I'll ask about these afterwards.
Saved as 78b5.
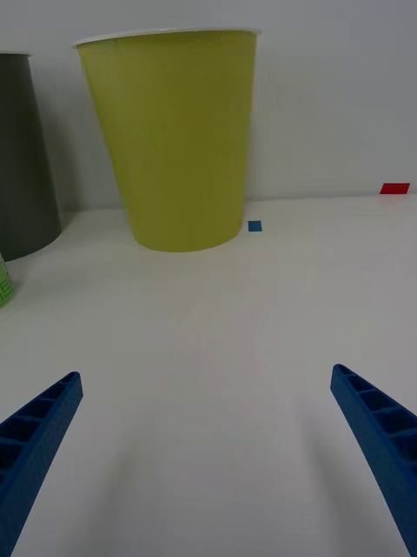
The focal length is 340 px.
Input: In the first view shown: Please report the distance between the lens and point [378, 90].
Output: 19.2 inches
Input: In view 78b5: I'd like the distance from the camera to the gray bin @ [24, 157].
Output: 16.3 inches
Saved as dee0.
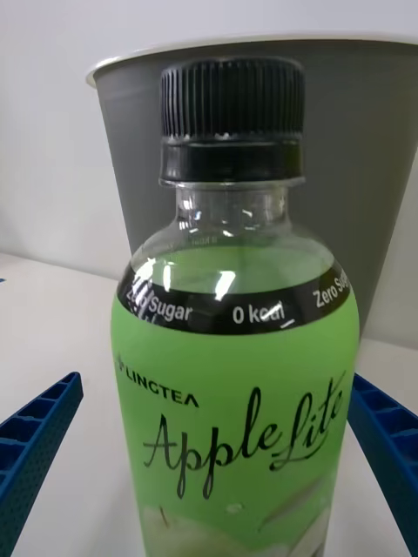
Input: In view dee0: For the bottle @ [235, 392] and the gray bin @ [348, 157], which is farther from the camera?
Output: the gray bin
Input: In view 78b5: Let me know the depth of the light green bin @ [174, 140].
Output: 14.1 inches
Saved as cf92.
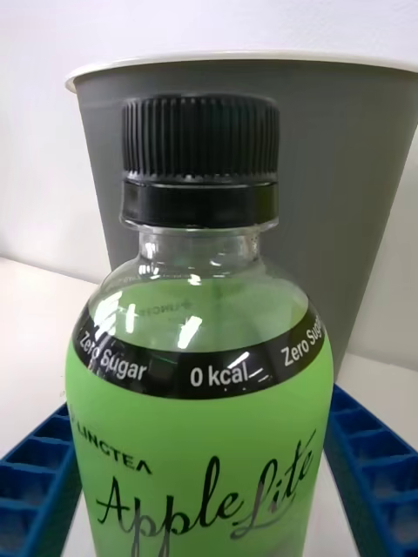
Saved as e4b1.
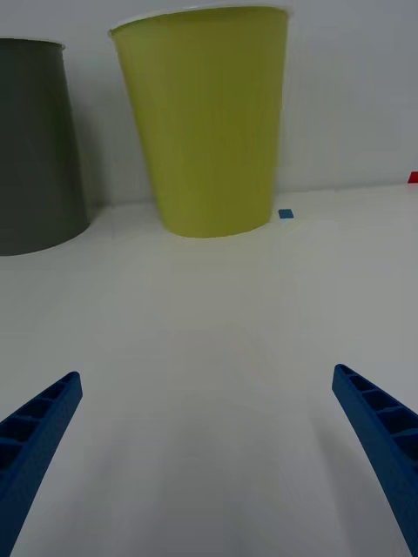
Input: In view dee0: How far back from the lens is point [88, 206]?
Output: 18.9 inches
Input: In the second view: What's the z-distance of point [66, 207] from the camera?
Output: 19.9 inches
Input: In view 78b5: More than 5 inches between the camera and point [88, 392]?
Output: yes
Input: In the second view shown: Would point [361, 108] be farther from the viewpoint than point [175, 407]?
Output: yes
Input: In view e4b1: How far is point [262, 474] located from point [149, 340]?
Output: 5.1 inches
